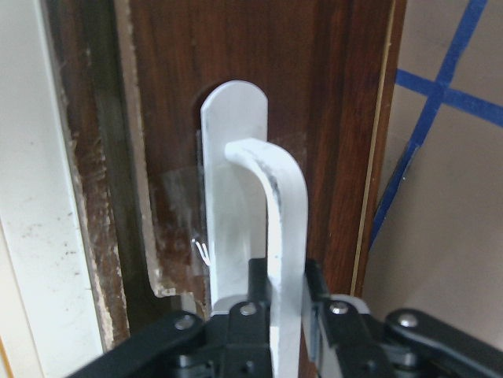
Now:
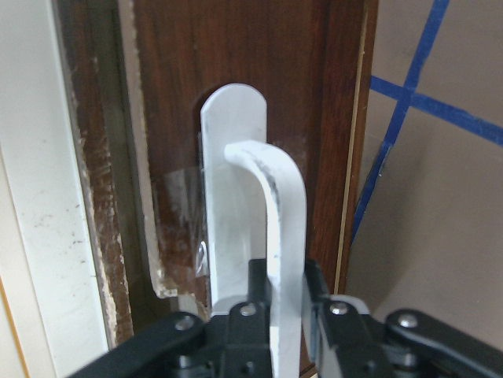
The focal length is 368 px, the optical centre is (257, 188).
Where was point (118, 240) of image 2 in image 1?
[114, 251]
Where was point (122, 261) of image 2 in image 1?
[119, 274]
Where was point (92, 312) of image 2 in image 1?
[87, 326]
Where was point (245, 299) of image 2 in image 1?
moved
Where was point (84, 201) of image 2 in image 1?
[77, 209]
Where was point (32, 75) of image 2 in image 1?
[15, 69]
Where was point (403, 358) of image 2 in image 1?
on the gripper
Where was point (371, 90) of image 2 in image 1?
[396, 86]
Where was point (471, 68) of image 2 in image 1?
out of view
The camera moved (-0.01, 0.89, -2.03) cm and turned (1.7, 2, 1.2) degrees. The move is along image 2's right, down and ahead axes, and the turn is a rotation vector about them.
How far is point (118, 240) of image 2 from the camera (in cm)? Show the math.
In image 1: (114, 251)
Lens distortion: small
Corrected for the turn = (114, 251) rotated by (-1.7, -2, -1.2) degrees = (100, 266)
Parallax in y = 266 − 240 = 26 px
Pixels from centre = 266 − 188 = 78 px
Depth = (focal length × move down − pixels from centre × move ahead) ÷ parallax = (368 × 0.89 − 78 × (-2.03)) ÷ 26 = (327.52 − (-158.34)) ÷ 26 = 485.86 ÷ 26 = 18.7 cm
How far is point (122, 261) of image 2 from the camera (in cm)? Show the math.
In image 1: (119, 274)
Lens distortion: small
Corrected for the turn = (119, 274) rotated by (-1.7, -2, -1.2) degrees = (105, 290)
Parallax in y = 290 − 261 = 29 px
Pixels from centre = 290 − 188 = 102 px
Depth = (focal length × move down − pixels from centre × move ahead) ÷ parallax = (368 × 0.89 − 102 × (-2.03)) ÷ 29 = (327.52 − (-207.06)) ÷ 29 = 534.58 ÷ 29 = 18.4 cm
